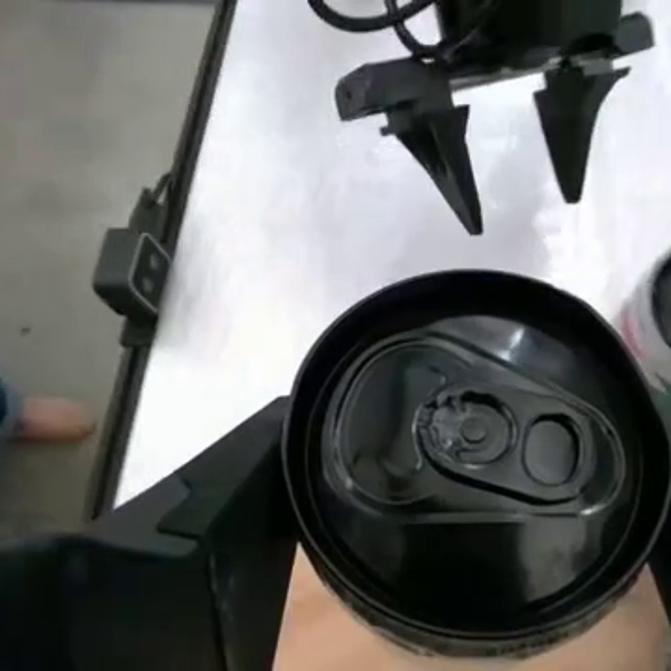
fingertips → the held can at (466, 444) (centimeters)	2
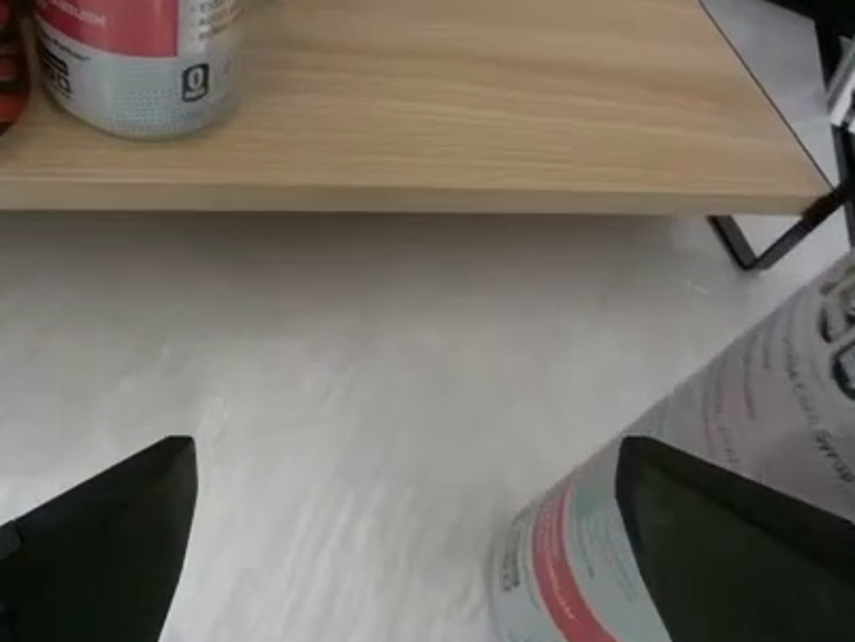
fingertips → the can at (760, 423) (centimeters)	6
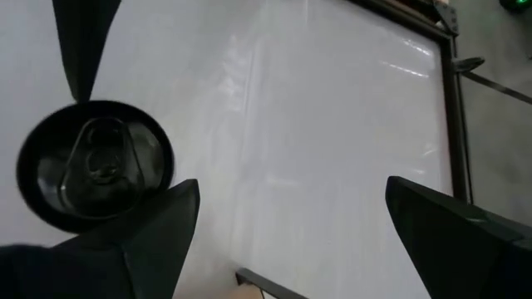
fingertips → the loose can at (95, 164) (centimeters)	8
